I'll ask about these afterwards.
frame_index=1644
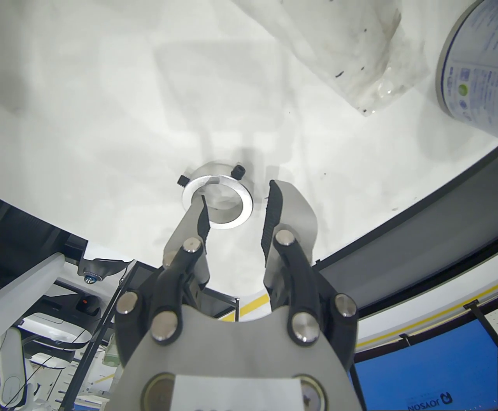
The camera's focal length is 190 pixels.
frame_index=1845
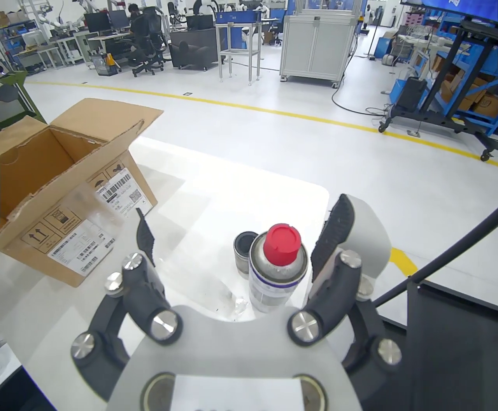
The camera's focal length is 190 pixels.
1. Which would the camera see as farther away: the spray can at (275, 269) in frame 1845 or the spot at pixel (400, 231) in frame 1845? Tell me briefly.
The spot at pixel (400, 231) in frame 1845, by depth.
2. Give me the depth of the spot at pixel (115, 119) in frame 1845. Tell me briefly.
0.397 m.
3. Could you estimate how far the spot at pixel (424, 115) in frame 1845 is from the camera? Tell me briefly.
The camera is 1.733 m from the spot at pixel (424, 115) in frame 1845.
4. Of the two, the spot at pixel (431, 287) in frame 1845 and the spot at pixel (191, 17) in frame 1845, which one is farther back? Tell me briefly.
The spot at pixel (191, 17) in frame 1845.
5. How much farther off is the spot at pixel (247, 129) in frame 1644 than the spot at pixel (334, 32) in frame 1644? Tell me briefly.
0.032 m, approximately.
